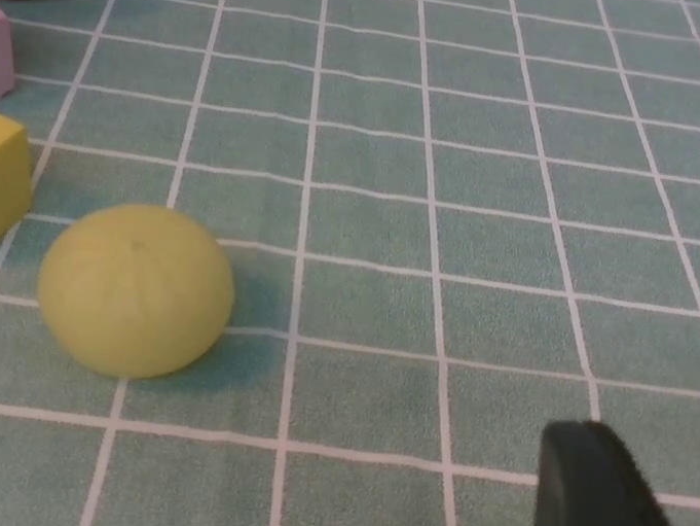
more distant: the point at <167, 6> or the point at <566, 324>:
point at <167, 6>
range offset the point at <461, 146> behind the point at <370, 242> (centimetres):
5.3
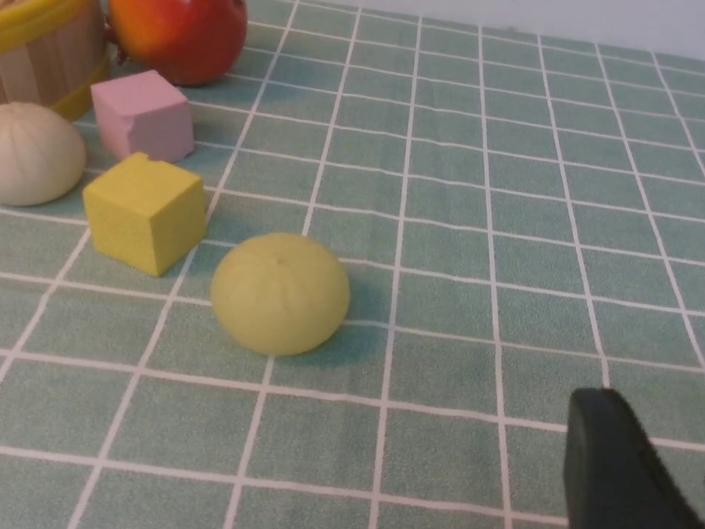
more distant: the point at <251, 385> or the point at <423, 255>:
point at <423, 255>
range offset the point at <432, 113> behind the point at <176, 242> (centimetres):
12.9
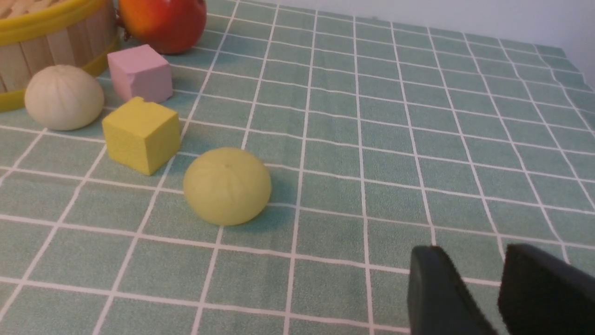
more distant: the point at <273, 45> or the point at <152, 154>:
point at <273, 45>
